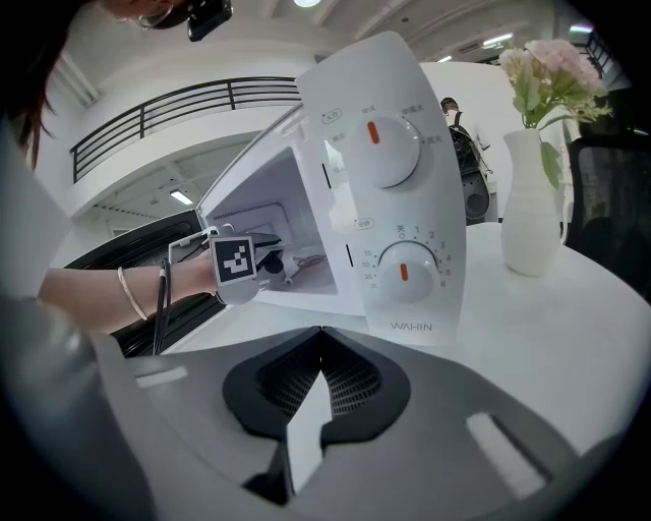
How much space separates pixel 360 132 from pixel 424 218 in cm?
5.9

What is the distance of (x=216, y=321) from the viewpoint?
0.289 m

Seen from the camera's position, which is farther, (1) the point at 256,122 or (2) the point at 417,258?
(1) the point at 256,122

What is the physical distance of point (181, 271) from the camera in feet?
0.457

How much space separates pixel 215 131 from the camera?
1.503m

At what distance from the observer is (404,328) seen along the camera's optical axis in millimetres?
118

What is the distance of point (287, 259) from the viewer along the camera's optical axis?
0.430 metres

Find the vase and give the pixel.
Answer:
(530, 203)

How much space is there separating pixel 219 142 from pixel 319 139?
2714mm

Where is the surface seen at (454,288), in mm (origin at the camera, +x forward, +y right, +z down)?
(86, 89, 23)

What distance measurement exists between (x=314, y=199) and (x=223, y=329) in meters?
0.300

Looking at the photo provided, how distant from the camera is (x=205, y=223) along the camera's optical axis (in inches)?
11.29

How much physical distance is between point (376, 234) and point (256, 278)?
0.477ft

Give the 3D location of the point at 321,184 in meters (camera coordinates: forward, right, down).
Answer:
(0.135, -0.002, -0.065)

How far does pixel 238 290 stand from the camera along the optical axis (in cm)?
15.8

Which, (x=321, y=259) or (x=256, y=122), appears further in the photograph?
(x=256, y=122)

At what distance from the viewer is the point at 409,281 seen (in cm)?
8.3

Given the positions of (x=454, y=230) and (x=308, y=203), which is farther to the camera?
(x=308, y=203)
